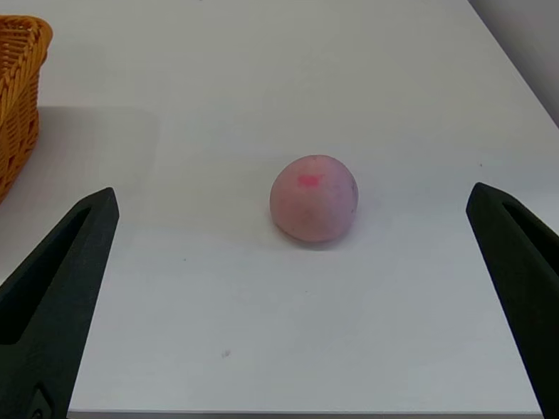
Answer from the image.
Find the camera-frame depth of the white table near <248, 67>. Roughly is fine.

45 cm

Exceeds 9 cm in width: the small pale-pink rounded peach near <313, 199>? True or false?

False

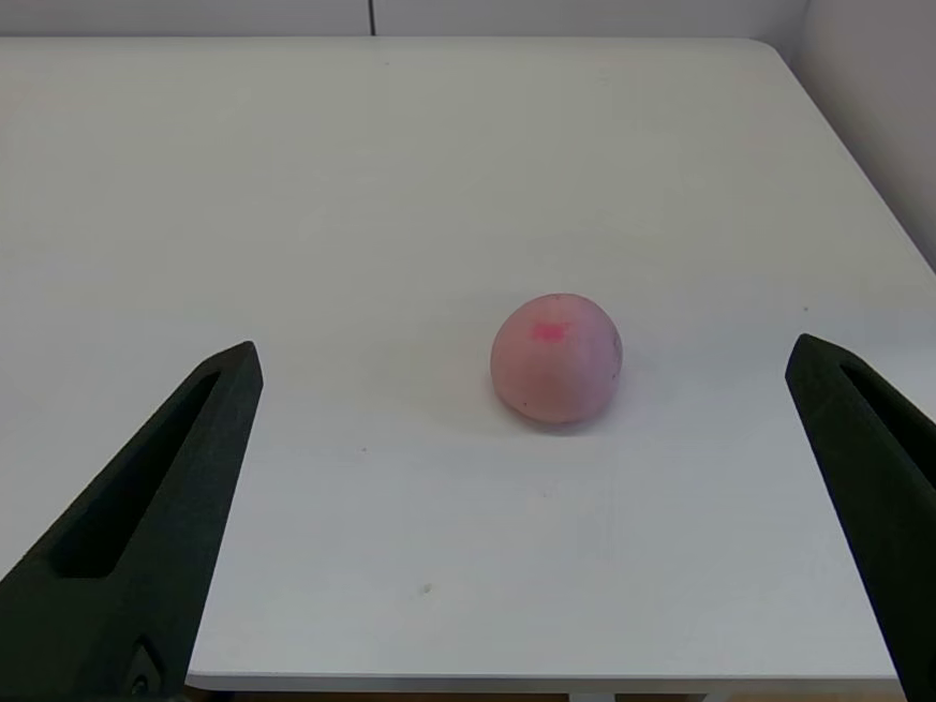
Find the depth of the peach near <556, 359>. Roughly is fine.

28 cm

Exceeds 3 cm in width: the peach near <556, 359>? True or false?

True

